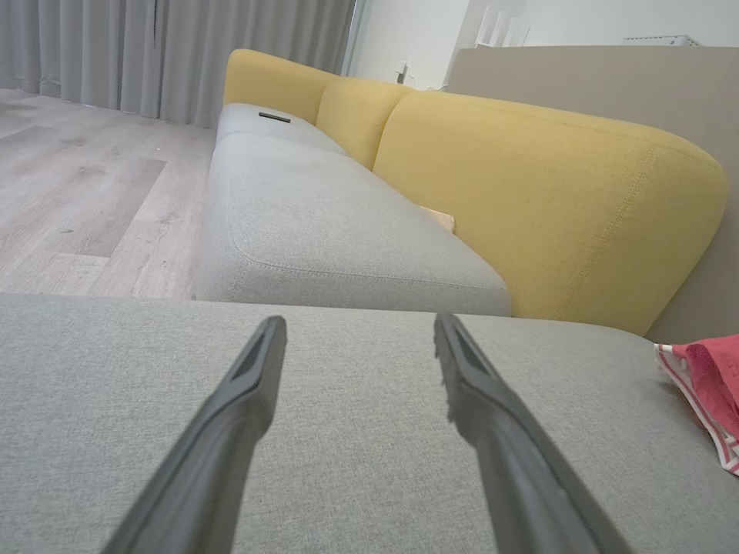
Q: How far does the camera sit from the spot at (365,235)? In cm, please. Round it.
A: Somewhere near 68 centimetres.
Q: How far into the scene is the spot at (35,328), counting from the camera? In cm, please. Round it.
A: About 26 centimetres from the camera.
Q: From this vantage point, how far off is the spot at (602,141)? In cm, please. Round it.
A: 70 centimetres, roughly.
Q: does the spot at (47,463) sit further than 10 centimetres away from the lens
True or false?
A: True.
